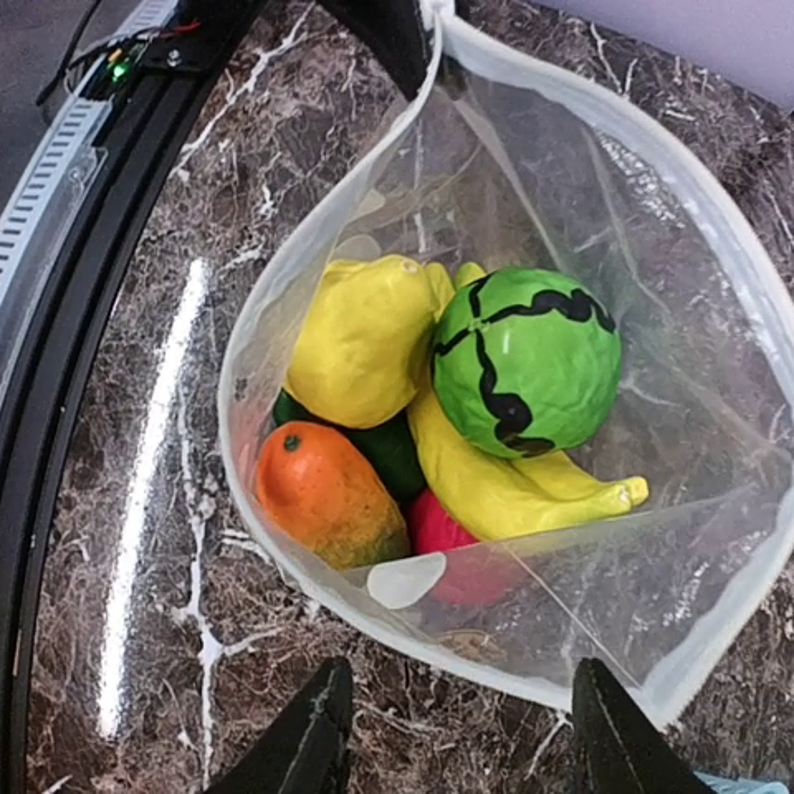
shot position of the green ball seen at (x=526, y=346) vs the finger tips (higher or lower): higher
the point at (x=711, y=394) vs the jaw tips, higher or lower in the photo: higher
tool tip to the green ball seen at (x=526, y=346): 0.128 m
